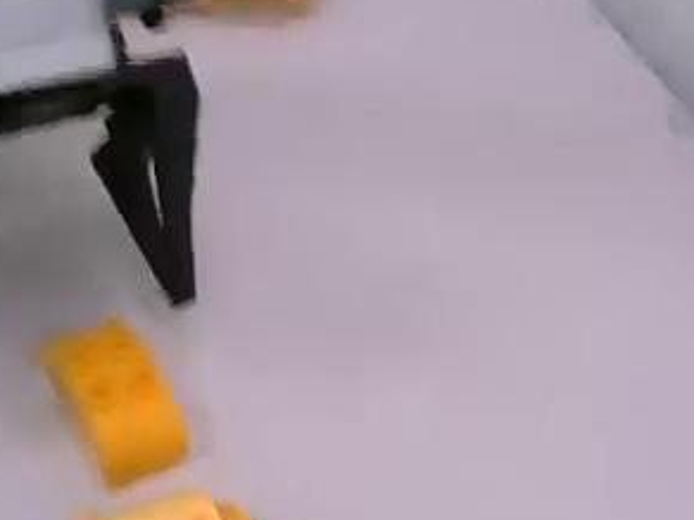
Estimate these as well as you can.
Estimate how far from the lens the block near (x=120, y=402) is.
Around 312 millimetres.
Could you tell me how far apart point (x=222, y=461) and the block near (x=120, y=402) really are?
Around 45 millimetres.
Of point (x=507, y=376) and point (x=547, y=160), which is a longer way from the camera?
Point (x=547, y=160).
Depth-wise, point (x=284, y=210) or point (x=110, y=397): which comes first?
Point (x=110, y=397).
